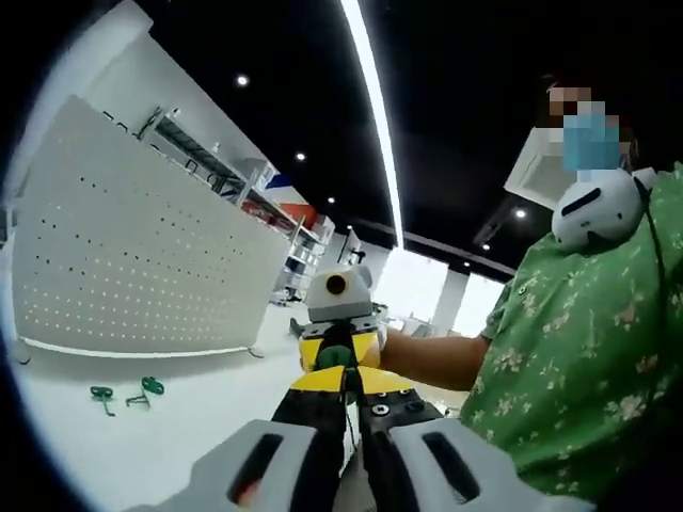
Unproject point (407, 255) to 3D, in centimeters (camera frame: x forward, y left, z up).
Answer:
(601.5, -162.3, 16.0)

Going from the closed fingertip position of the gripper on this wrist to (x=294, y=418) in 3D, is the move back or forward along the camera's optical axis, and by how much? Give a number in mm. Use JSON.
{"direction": "back", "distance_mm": 64}

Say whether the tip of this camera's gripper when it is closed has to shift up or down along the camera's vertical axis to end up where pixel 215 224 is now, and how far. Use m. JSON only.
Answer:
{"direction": "up", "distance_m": 0.127}

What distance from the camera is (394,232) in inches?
218.17

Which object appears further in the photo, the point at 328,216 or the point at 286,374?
the point at 328,216

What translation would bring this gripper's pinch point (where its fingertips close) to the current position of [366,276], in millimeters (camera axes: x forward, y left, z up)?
(175, -28, 30)

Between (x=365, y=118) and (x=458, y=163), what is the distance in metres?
1.333

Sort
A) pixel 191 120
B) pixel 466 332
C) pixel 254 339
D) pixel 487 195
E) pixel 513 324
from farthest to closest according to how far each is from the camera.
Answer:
pixel 466 332 > pixel 487 195 > pixel 191 120 > pixel 254 339 > pixel 513 324

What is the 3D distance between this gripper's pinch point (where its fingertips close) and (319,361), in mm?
32

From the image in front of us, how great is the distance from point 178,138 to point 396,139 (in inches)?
104.22

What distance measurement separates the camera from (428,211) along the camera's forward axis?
409.8cm

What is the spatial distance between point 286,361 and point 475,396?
624mm

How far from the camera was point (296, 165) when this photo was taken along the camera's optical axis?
3987 millimetres

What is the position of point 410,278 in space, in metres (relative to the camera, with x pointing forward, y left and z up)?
(5.795, -1.656, -0.465)

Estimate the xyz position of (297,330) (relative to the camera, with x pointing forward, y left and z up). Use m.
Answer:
(0.971, 0.228, -0.311)

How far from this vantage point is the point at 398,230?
4660 millimetres

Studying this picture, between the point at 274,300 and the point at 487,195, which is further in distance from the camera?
the point at 487,195

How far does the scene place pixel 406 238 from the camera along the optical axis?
5.553 m

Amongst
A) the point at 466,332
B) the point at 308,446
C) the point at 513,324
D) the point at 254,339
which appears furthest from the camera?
the point at 466,332

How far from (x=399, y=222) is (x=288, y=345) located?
12.466ft

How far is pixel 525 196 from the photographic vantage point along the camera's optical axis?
1.645m

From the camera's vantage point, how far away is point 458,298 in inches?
211.19

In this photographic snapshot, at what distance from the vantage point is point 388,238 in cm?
605.6

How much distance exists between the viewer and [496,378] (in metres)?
0.177

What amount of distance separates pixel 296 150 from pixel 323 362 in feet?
13.321

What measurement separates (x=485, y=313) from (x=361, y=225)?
4.064m

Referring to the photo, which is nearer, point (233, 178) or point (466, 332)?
point (233, 178)
